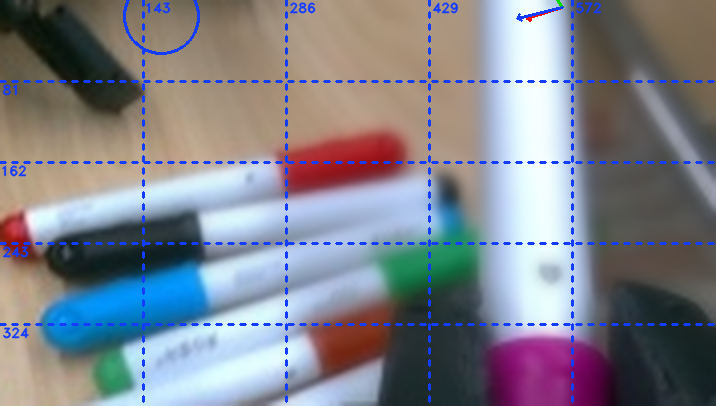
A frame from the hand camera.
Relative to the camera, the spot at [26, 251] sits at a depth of 11.3 in.
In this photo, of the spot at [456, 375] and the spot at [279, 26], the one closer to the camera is the spot at [456, 375].
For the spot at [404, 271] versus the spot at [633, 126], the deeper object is the spot at [404, 271].
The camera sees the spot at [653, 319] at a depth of 3.4 in.
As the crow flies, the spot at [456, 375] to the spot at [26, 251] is 9.3 in.
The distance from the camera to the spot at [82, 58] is 12.6 in.
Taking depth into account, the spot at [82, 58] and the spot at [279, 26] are 3.6 in apart.
